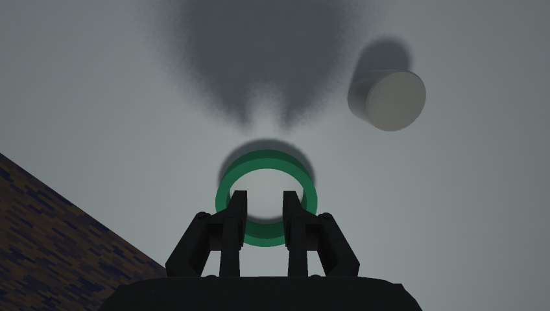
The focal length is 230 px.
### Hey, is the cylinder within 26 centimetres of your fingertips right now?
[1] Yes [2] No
1

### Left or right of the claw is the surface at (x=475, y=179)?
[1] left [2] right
2

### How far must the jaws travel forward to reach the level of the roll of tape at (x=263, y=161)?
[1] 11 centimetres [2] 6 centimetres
2

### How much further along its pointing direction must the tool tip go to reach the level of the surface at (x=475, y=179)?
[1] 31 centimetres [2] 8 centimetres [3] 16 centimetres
2

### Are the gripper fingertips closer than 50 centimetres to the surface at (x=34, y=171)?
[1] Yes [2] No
1

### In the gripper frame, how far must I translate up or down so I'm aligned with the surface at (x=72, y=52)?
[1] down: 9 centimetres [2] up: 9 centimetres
2

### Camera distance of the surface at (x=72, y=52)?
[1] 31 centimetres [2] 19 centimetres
2

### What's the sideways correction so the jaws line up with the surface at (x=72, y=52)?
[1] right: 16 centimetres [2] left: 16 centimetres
2

